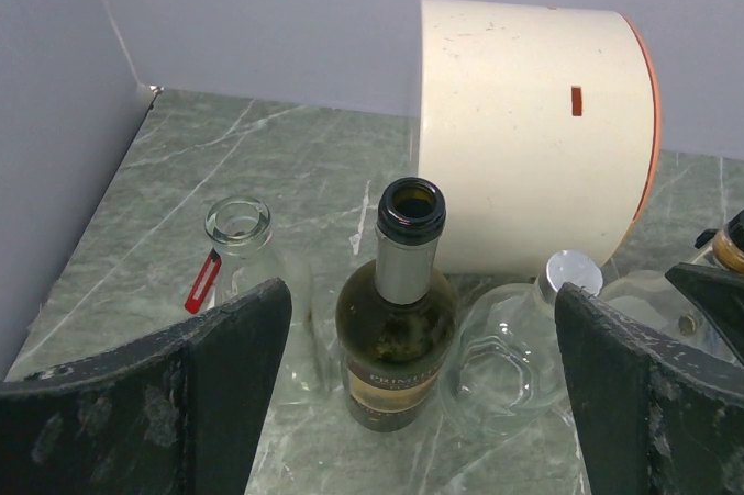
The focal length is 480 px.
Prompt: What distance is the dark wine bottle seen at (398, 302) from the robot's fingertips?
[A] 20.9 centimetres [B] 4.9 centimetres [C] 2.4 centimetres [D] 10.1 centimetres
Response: [D]

